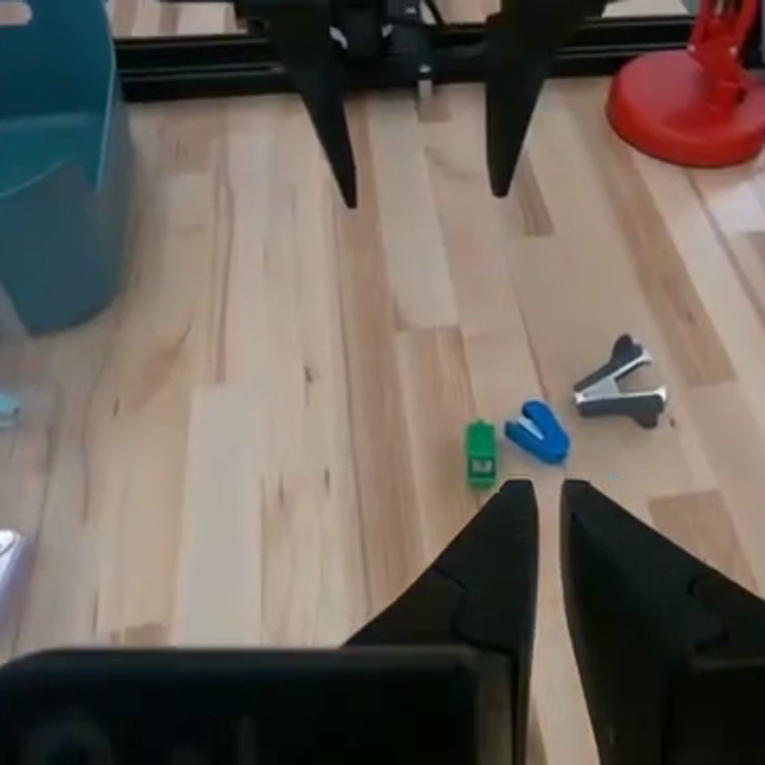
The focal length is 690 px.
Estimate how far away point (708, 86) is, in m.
0.60
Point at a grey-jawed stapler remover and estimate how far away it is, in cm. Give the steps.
Location: (602, 400)
Opposite edges: (600, 370), (656, 421)
Apparent size = sqrt((656 - 600)^2 + (421 - 370)^2) = 76 px
Actual size: about 4.8 cm
Depth = focal length * actual size / apparent size = 690 * 4.8 / 76 = 43.6 cm
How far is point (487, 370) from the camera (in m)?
0.45
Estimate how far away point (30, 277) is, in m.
0.40
